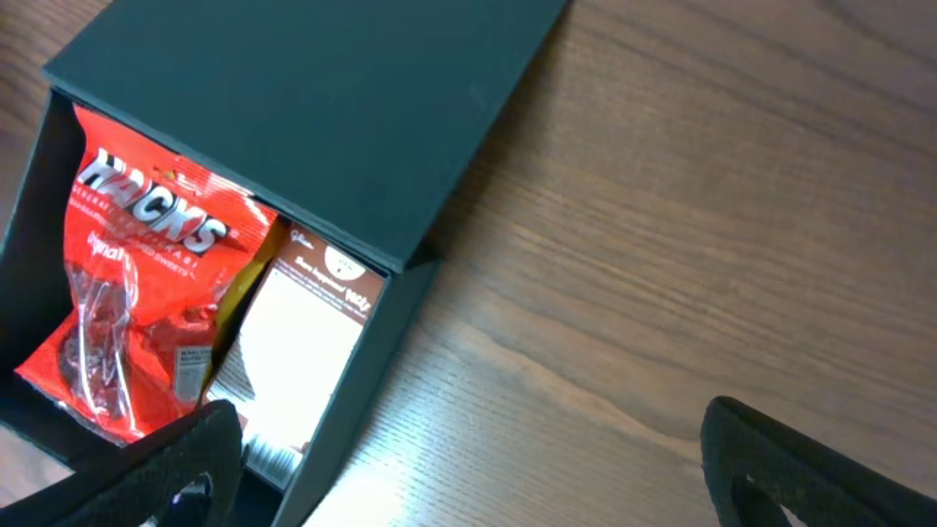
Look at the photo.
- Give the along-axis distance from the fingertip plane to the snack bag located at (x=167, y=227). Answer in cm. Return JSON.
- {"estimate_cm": 14.3}
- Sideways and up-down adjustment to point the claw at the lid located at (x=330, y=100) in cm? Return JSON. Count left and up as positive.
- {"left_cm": 6.3, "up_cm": 4.7}
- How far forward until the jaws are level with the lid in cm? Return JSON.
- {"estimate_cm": 16.0}
